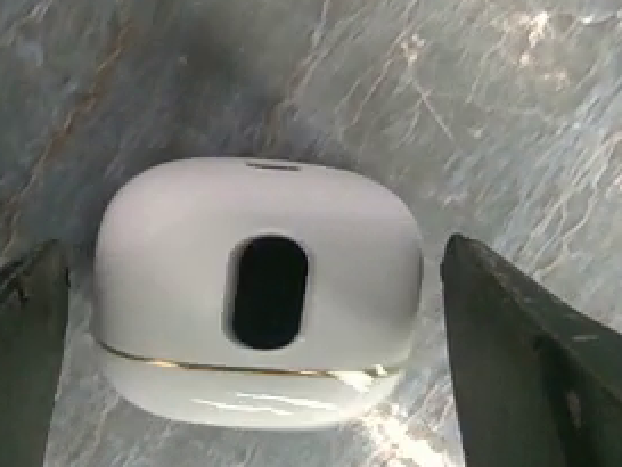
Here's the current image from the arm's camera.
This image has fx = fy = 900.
Question: What's the depth of the small white charging case in this frame, in m?
Answer: Approx. 0.138 meters

Question: How wide must the gripper open to fit around the small white charging case, in m?
Answer: Approx. 0.051 meters

